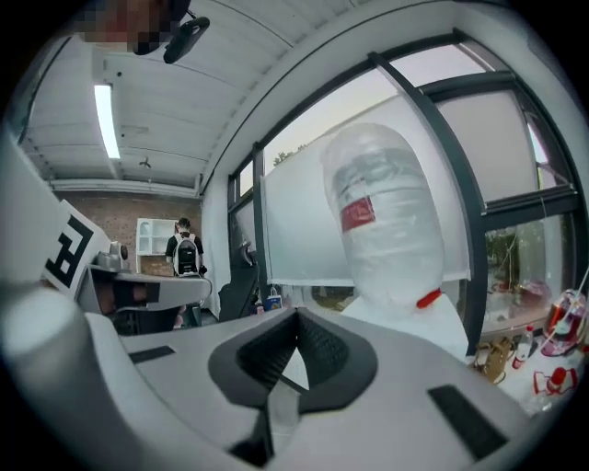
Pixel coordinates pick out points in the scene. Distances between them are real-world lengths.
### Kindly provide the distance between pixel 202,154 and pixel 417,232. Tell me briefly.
Straight line: 9.7 feet.

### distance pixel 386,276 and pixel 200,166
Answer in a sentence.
They're about 10.6 feet apart.

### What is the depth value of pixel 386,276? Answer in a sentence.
The camera is 0.8 feet from pixel 386,276.

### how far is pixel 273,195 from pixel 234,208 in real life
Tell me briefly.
Around 3.2 feet, point to point.

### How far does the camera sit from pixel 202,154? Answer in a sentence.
I'd estimate 6.4 feet.

